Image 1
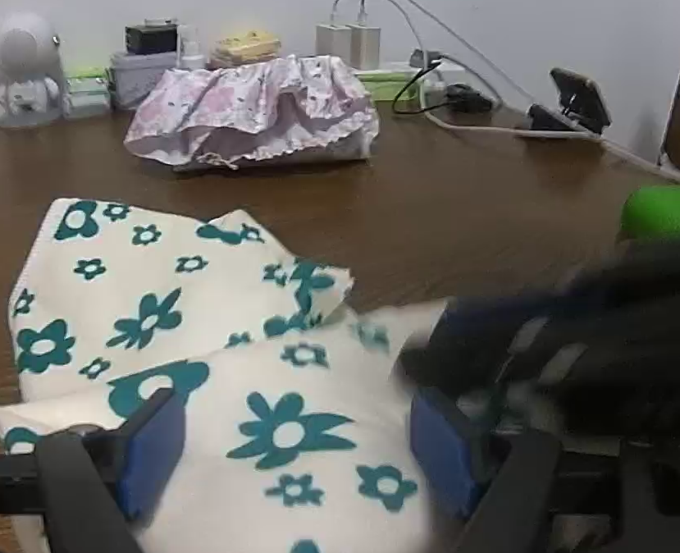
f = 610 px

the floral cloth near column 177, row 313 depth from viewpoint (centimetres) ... 23.3
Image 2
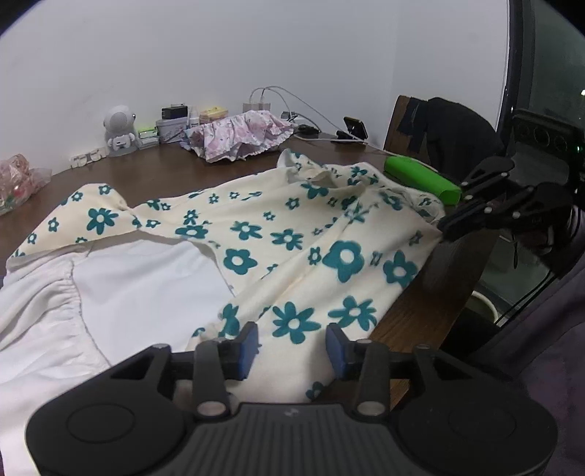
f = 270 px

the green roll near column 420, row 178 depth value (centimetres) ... 41.5
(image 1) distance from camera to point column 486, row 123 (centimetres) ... 65.0
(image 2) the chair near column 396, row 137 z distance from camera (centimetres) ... 97.1
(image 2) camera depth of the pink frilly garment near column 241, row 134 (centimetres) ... 44.2
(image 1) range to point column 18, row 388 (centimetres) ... 24.2
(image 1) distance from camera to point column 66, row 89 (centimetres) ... 64.9
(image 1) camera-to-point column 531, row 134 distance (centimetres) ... 59.9
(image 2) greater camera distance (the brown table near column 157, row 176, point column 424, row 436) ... brown table near column 157, row 176
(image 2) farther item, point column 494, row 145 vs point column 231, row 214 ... point column 494, row 145
